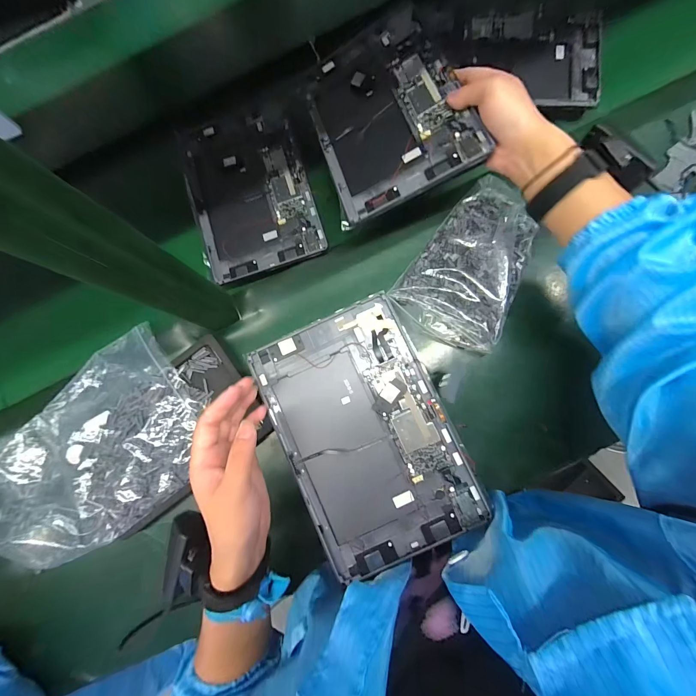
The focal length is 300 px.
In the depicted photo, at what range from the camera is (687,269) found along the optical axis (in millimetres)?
235

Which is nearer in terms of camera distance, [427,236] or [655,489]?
[655,489]

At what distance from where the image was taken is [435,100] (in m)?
0.344

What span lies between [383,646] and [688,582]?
7.15 inches

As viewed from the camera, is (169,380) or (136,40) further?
(136,40)

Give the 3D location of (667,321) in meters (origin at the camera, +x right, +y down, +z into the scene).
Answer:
(0.250, -0.021, 0.237)

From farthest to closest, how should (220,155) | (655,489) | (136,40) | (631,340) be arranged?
1. (136,40)
2. (220,155)
3. (631,340)
4. (655,489)

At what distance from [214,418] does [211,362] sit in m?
0.168

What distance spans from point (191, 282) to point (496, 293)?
359 mm

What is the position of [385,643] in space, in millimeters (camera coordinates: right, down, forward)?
(25, 196, 201)

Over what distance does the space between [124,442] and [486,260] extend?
51.9 centimetres

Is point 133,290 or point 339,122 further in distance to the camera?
point 339,122

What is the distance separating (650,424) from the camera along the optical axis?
234mm

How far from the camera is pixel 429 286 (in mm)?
406

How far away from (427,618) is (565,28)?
0.727 metres

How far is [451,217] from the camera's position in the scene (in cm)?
41.3

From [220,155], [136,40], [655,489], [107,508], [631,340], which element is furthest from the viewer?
[136,40]

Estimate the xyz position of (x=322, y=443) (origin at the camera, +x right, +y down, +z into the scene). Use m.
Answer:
(-0.027, 0.101, 0.321)

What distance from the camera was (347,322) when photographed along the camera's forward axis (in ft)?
1.094

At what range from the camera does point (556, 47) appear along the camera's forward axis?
434mm

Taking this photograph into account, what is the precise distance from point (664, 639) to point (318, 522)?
247 mm

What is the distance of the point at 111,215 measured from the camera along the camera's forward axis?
224 mm

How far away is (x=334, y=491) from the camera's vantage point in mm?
314
